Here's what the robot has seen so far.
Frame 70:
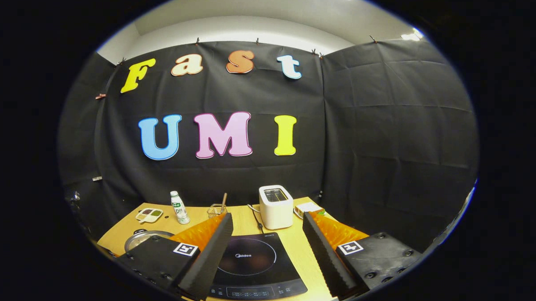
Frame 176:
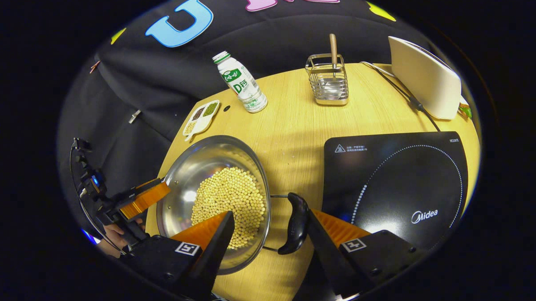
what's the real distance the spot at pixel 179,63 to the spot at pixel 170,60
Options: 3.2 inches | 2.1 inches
2.1 inches

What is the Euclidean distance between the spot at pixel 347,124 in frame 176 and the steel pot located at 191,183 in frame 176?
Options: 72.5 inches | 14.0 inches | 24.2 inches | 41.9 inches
14.0 inches

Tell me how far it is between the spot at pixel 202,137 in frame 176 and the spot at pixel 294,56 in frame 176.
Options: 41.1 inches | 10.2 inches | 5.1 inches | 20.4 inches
20.4 inches

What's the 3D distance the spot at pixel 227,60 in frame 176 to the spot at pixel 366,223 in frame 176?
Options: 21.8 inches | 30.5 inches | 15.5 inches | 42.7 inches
15.5 inches

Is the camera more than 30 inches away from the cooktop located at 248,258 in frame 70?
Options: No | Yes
No

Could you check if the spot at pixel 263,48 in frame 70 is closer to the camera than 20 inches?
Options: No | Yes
No

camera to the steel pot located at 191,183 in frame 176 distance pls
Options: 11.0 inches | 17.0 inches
11.0 inches

